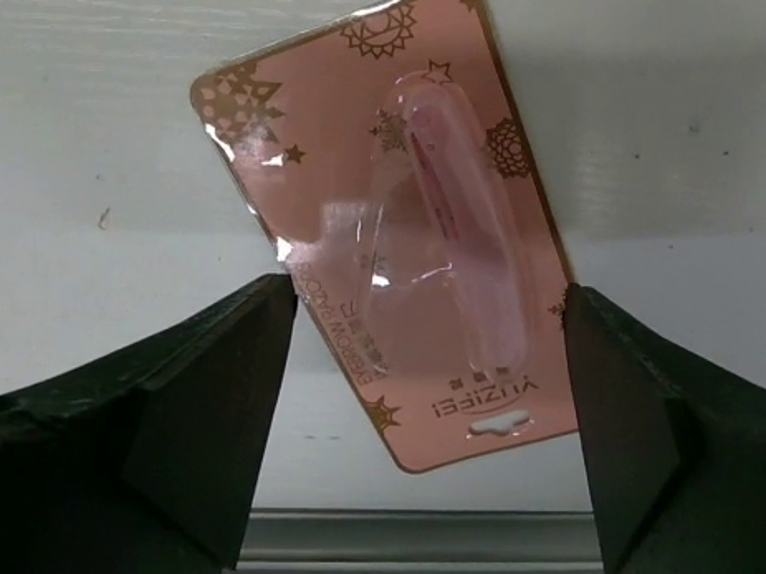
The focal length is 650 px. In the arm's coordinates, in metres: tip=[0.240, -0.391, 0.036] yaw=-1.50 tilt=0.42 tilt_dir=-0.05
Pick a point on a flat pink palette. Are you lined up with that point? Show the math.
Flat pink palette: at (402, 200)
Where the gripper would land: (422, 248)
Offset right in the image ~ -0.005 m
Offset up in the image ~ 0.014 m
Image right, in the arm's axes = (cos(yaw), sin(yaw)) = (cos(-1.50), sin(-1.50)) = (0.071, -0.997)
Image up, in the arm's axes = (-sin(yaw), cos(yaw)) = (0.997, 0.071)
Move = offset right * image right + offset up * image up = -0.005 * (0.071, -0.997) + 0.014 * (0.997, 0.071) = (0.014, 0.006) m
Goal = tip + move = (0.240, -0.391) + (0.014, 0.006) = (0.254, -0.385) m
Length of the move = sqrt(0.014**2 + 0.006**2) = 0.015 m
Lined up (within 0.02 m)? 0.015 < 0.02, so yes
